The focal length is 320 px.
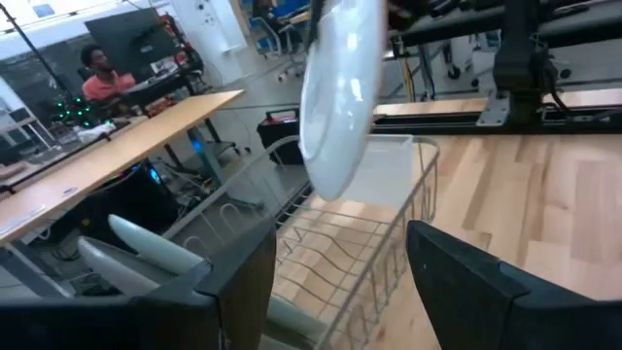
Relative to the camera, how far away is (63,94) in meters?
2.638

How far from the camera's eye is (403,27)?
0.361 m

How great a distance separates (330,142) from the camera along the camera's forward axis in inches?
8.66

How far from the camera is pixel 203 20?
4529mm

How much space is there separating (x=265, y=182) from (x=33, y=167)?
1543 millimetres

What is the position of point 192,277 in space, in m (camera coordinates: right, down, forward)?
(-0.025, 0.021, 0.065)

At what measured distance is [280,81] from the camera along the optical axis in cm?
505.1

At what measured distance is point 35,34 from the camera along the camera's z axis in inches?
115.43

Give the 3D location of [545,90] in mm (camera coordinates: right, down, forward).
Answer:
(416, -157, 559)

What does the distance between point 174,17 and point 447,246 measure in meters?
3.217

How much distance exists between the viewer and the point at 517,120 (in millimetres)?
611

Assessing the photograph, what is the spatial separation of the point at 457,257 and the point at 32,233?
226.8 centimetres

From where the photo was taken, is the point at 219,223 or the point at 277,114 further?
the point at 277,114

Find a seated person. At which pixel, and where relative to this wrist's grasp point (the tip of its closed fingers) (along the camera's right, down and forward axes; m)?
[102,77], offset (-1.834, -0.891, 2.581)

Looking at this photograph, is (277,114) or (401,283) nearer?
(401,283)

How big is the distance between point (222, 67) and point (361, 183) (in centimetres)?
494.5

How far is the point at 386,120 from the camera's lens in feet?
2.715

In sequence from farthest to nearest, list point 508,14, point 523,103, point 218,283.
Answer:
point 523,103 → point 508,14 → point 218,283
